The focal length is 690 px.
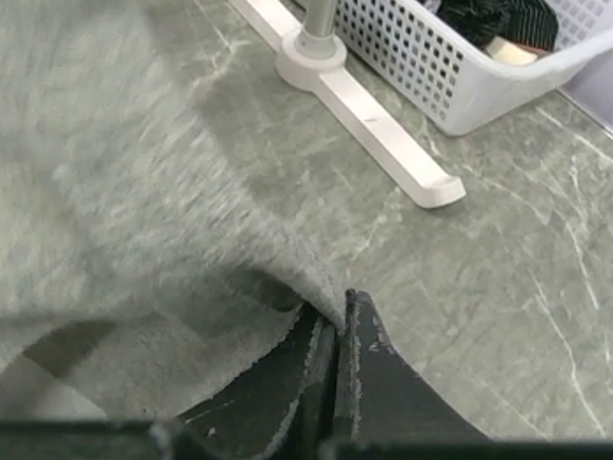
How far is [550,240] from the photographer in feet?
1.75

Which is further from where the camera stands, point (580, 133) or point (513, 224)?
point (580, 133)

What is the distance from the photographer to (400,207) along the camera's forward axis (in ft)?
1.73

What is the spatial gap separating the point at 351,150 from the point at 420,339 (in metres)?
0.17

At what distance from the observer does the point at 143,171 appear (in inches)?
5.22

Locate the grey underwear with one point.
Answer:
[25, 147]

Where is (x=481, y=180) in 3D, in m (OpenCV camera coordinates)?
(0.146, -0.041, 0.563)

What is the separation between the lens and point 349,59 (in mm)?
632

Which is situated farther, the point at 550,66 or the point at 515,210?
the point at 515,210

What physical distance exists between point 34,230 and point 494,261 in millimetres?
420

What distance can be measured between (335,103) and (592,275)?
0.819ft

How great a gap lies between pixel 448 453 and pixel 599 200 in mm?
602

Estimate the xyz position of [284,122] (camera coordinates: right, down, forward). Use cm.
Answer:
(-1.7, -8.7, 56.1)

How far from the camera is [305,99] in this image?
585 millimetres

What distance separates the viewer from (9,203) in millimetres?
140

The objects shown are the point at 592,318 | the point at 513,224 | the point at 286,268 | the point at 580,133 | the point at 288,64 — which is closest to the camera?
the point at 286,268

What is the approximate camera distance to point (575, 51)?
0.52 m

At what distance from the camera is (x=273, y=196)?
50.9cm
